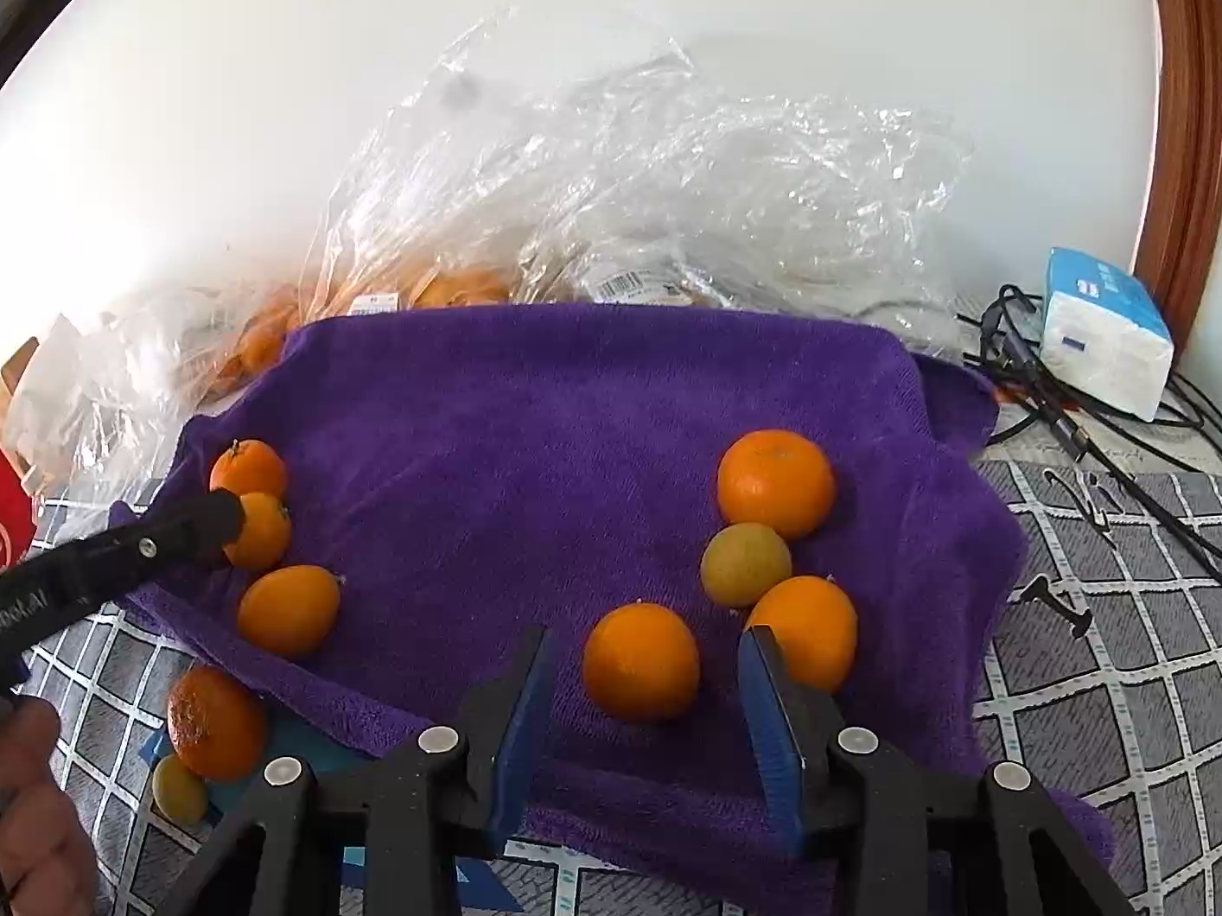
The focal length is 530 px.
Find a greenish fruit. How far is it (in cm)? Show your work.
Position in the image: (744, 564)
Edges: (704, 592), (779, 536)
Size in the image = √((779 − 704)² + (592 − 536)²) = 94 px
True size ≈ 2.8 cm
Depth = focal length × true size / size in the image = 530 × 2.8 / 94 = 15.8 cm
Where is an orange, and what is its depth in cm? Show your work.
Position in the image: (641, 660)
Edges: (582, 662), (701, 662)
Size in the image = 701 − 582 = 119 px
True size ≈ 3.0 cm
Depth = focal length × true size / size in the image = 530 × 3.0 / 119 = 13.4 cm
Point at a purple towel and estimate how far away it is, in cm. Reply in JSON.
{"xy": [569, 433], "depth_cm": 22.7}
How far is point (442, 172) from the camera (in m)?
0.290
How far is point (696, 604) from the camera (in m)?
0.163
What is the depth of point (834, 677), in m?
0.125
